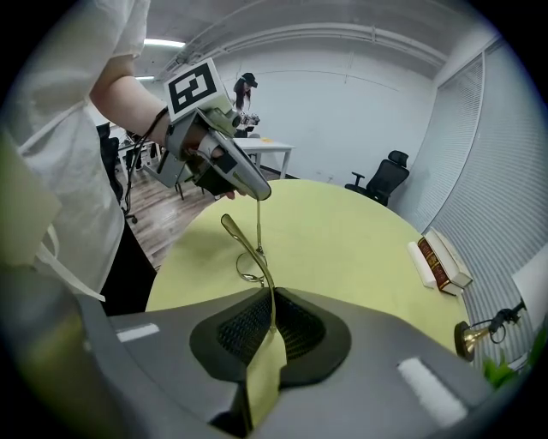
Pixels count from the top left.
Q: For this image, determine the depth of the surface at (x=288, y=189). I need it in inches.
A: 19 inches
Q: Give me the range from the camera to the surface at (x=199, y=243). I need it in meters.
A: 0.23 meters
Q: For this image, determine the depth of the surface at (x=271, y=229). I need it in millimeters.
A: 294 millimeters
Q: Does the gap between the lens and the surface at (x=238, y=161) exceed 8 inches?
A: no
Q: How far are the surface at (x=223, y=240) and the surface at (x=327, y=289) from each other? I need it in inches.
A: 8 inches
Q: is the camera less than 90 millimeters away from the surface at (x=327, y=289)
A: no
